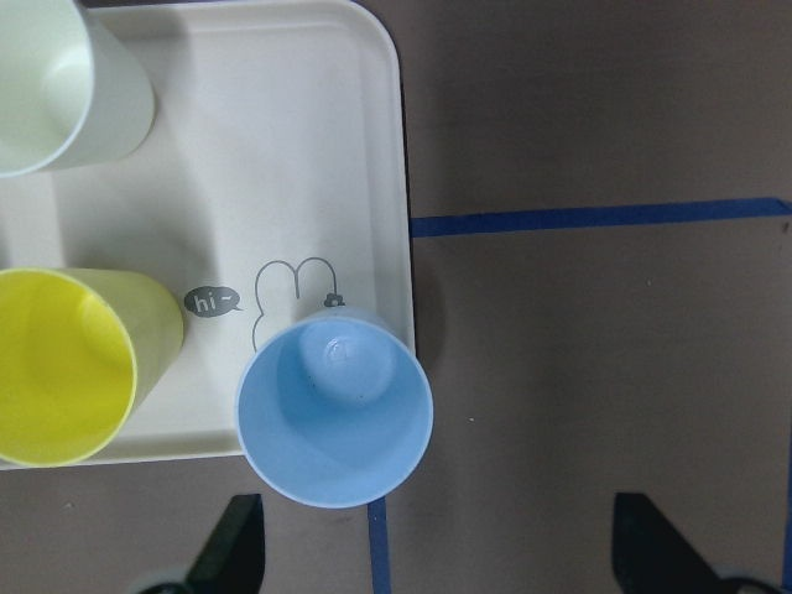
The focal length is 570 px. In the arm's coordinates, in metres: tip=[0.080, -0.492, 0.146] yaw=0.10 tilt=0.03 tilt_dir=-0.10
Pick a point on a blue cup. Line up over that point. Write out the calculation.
Blue cup: pixel (334, 399)
Spot straight below the gripper: (426, 426)
Offset right in the picture: about -0.042 m
Offset up in the picture: about -0.012 m (as if seen from straight overhead; perspective puts the point's pixel above the landing spot)
Picture right, in the arm's axes = (cos(yaw), sin(yaw)) = (cos(0.10), sin(0.10)) = (0.995, 0.100)
Picture up, in the arm's axes = (-sin(yaw), cos(yaw)) = (-0.100, 0.995)
Move = offset right * picture right + offset up * picture up = -0.042 * (0.995, 0.100) + (-0.012) * (-0.100, 0.995) = (-0.041, -0.016) m
Goal = tip + move = (0.080, -0.492) + (-0.041, -0.016) = (0.039, -0.508) m
Distance to move = sqrt((-0.041)^2 + (-0.016)^2) = 0.044 m
Lined up before the move (within 0.02 m)? 0.044 >= 0.02, so no
